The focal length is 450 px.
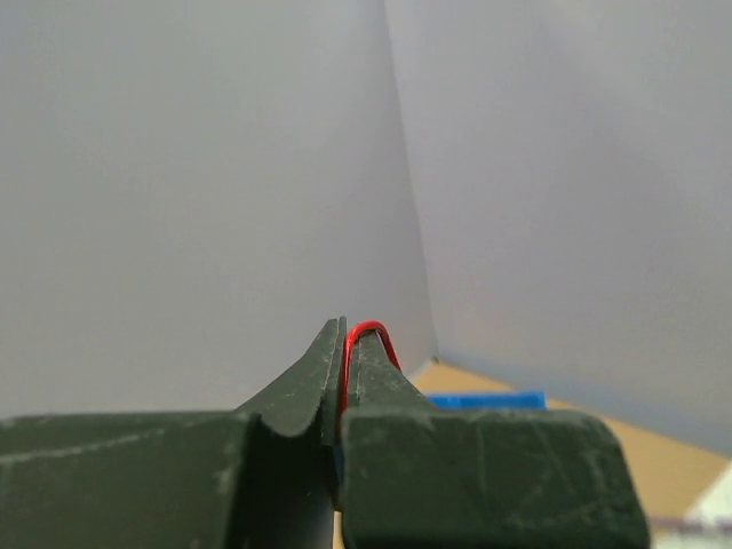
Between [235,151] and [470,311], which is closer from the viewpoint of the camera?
[235,151]

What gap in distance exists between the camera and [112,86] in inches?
21.75

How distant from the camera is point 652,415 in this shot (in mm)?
802

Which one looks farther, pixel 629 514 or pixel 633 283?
pixel 633 283

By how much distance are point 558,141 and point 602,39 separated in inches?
6.07

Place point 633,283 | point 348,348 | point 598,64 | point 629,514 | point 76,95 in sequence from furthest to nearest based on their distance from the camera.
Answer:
1. point 633,283
2. point 598,64
3. point 76,95
4. point 348,348
5. point 629,514

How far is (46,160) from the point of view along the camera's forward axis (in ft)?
1.697

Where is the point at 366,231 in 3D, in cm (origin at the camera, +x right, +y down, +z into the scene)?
(-0.5, -10.0, 90.8)

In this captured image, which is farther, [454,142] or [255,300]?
[454,142]

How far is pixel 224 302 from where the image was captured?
0.713m

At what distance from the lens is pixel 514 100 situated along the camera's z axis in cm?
76.3

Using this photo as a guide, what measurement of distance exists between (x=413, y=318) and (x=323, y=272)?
0.307 m

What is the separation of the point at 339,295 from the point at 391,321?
0.578 ft

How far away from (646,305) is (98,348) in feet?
2.744

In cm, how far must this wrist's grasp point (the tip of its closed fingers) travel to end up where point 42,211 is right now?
54.3

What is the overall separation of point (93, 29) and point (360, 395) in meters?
0.637

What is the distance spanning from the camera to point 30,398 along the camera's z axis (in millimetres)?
547

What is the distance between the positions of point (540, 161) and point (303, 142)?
0.411 meters

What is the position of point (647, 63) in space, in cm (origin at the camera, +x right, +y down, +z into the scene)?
(38.7, -30.2, 61.5)

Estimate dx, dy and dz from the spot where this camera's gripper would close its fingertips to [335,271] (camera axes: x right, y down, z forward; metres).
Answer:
(-0.059, -0.034, 0.717)

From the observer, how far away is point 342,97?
2.661 ft

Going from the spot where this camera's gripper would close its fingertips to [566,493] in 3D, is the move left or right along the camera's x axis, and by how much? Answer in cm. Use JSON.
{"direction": "right", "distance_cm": 1.9}

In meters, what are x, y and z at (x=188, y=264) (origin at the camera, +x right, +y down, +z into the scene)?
(-0.268, -0.024, 0.661)

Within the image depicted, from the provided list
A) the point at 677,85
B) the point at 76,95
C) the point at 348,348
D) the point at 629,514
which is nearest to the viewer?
the point at 629,514

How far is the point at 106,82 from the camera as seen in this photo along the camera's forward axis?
54.7 cm

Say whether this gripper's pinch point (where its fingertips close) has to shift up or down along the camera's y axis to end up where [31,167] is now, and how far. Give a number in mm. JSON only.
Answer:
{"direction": "up", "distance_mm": 147}

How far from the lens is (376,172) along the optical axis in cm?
90.3
